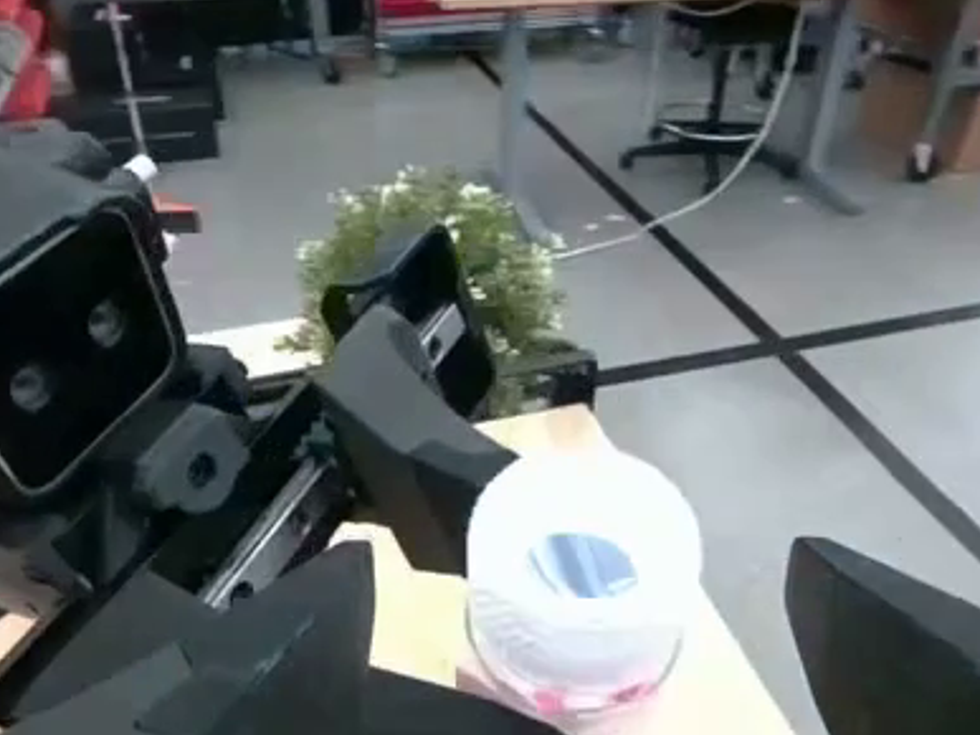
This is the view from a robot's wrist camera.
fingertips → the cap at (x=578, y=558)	0.002 m
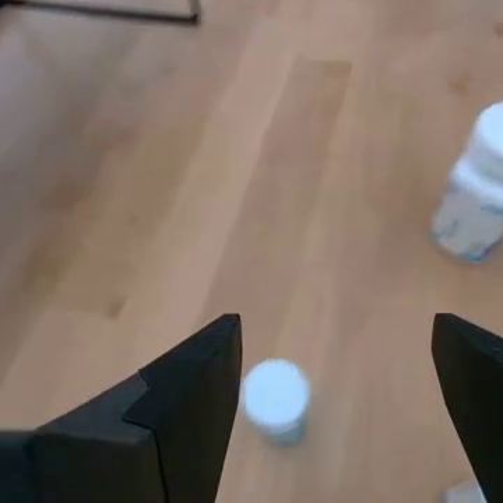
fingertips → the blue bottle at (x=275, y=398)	0.076 m
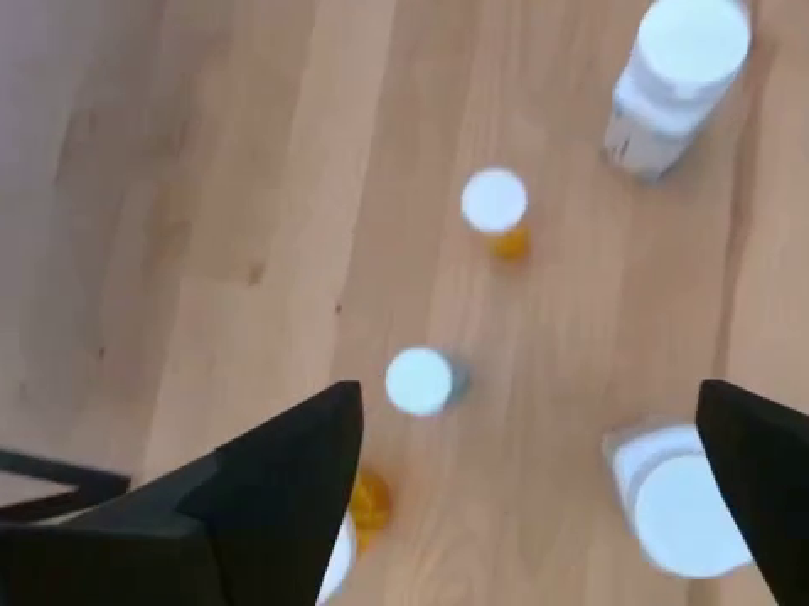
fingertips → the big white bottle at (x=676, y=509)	0.093 m
